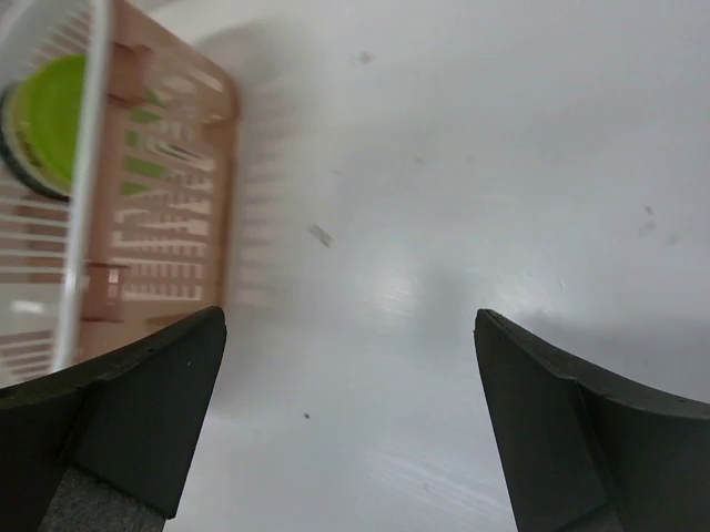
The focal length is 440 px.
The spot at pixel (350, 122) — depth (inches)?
around 15.8 inches
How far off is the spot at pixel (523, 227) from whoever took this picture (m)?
around 0.307 meters
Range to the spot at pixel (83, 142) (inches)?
around 13.0 inches
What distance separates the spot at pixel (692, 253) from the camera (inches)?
around 9.9 inches
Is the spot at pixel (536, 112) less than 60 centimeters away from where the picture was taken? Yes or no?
yes
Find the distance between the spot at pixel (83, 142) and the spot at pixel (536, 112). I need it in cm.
around 33.9 centimeters
